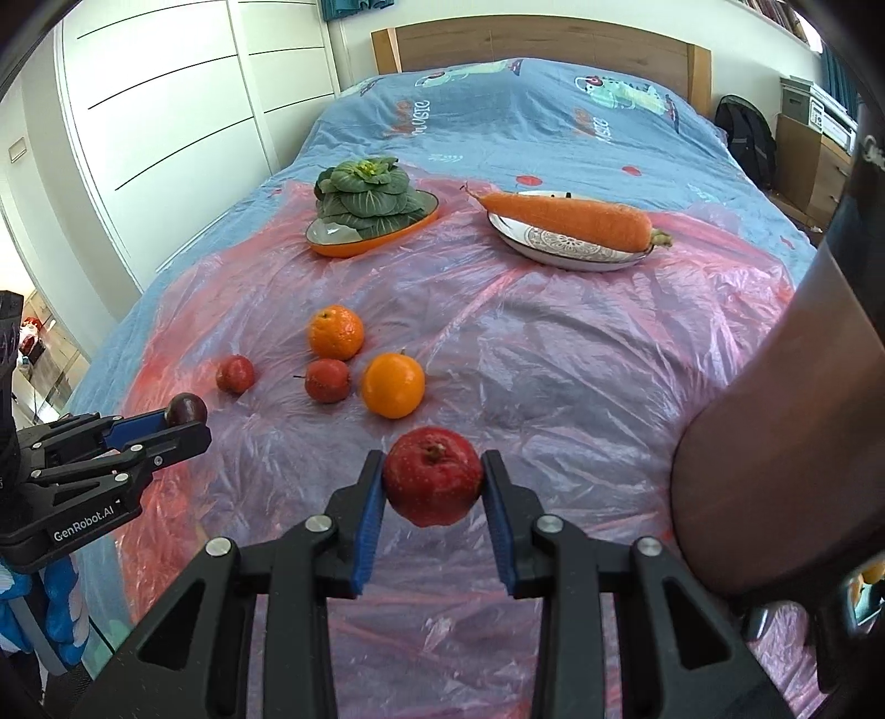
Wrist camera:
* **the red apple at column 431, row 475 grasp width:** 0.031 metres
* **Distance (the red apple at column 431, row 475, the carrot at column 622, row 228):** 0.308 metres
